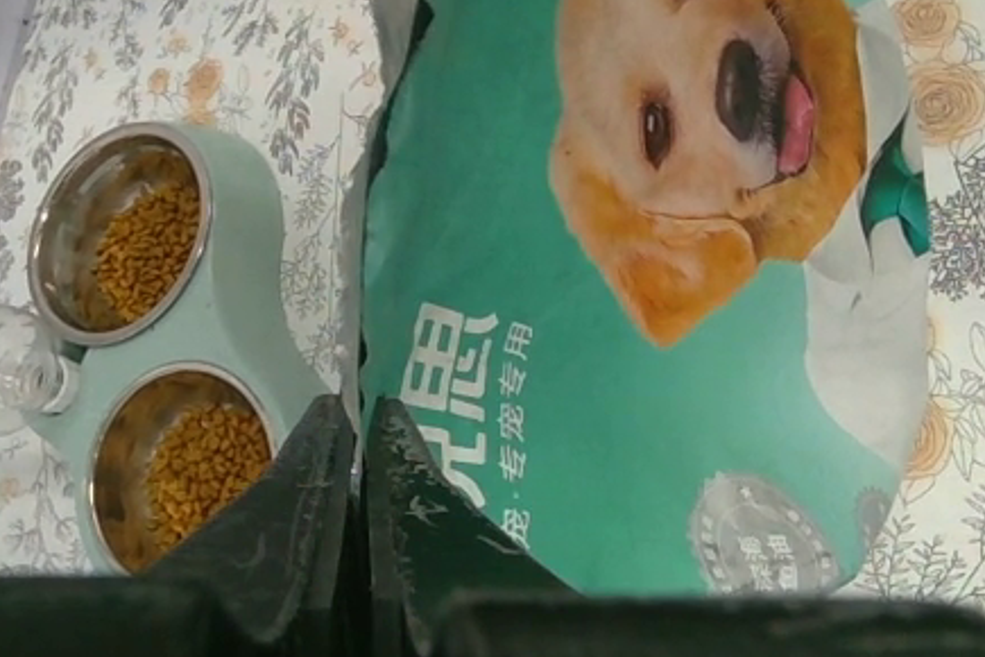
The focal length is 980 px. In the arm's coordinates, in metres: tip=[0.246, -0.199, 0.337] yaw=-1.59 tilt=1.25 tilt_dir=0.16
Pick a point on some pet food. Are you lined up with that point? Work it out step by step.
Pet food: pixel (211, 451)
Going straight down, the gripper lands at: (717, 556)
Error right in the picture ≈ -0.246 m
Error up in the picture ≈ 0.058 m
Picture right, in the arm's axes = (cos(yaw), sin(yaw)) = (cos(-1.59), sin(-1.59)) = (-0.019, -1.000)
Picture up, in the arm's axes = (-sin(yaw), cos(yaw)) = (1.000, -0.019)
Move = error right × picture right + error up × picture up = -0.246 × (-0.019, -1.000) + 0.058 × (1.000, -0.019) = (0.063, 0.245) m
New position = tip + move = (0.246, -0.199) + (0.063, 0.245) = (0.309, 0.046) m
Length of the move = √(0.063² + 0.245²) = 0.253 m
Lined up (within 0.02 m)? 0.253 ≥ 0.02, so no
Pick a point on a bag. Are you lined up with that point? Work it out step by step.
Bag: pixel (646, 300)
Going straight down, the gripper lands at: (717, 556)
Error right in the picture ≈ 0.031 m (measured in the arm's xy plane; from this camera angle, the point appears left of the landing spot)
Error up in the picture ≈ 0.033 m
Picture right, in the arm's axes = (cos(yaw), sin(yaw)) = (cos(-1.59), sin(-1.59)) = (-0.019, -1.000)
Picture up, in the arm's axes = (-sin(yaw), cos(yaw)) = (1.000, -0.019)
Move = error right × picture right + error up × picture up = 0.031 × (-0.019, -1.000) + 0.033 × (1.000, -0.019) = (0.032, -0.032) m
New position = tip + move = (0.246, -0.199) + (0.032, -0.032) = (0.278, -0.231) m
Length of the move = √(0.032² + (-0.032)²) = 0.045 m
Lined up (within 0.02 m)? 0.045 ≥ 0.02, so no
